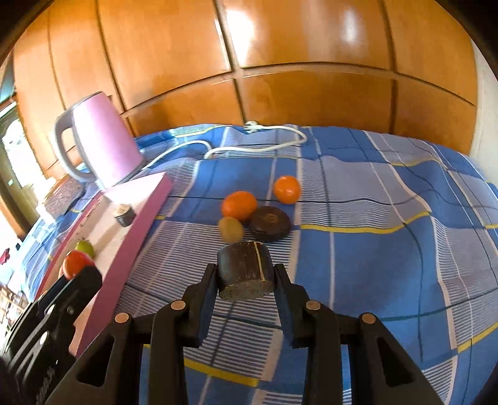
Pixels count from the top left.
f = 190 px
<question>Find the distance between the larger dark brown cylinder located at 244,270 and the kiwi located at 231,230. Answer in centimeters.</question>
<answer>I get 9.3 centimeters.</answer>
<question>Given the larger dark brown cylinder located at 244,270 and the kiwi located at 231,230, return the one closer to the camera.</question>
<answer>The larger dark brown cylinder.</answer>
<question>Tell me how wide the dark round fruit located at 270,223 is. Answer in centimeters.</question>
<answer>It's about 4.4 centimeters across.</answer>
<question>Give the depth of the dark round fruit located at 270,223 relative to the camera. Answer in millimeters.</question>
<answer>Roughly 192 millimeters from the viewpoint.</answer>
